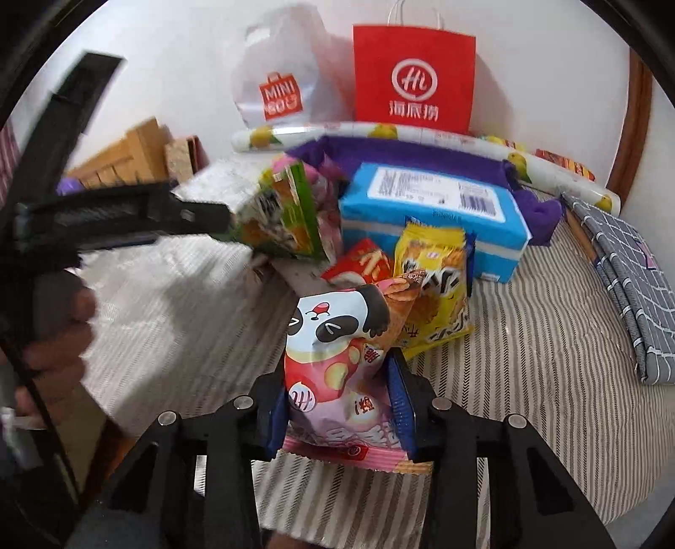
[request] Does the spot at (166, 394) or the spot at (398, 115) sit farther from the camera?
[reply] Out of the spot at (166, 394) and the spot at (398, 115), the one further from the camera is the spot at (398, 115).
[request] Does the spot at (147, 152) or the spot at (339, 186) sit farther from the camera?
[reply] Out of the spot at (147, 152) and the spot at (339, 186), the one further from the camera is the spot at (147, 152).
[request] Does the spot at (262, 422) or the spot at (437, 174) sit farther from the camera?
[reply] Out of the spot at (262, 422) and the spot at (437, 174), the one further from the camera is the spot at (437, 174).
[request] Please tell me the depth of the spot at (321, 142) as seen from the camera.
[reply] The spot at (321, 142) lies at roughly 38.7 centimetres from the camera.
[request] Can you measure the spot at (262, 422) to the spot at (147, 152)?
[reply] Straight-line distance, the spot at (262, 422) to the spot at (147, 152): 99.2 centimetres.
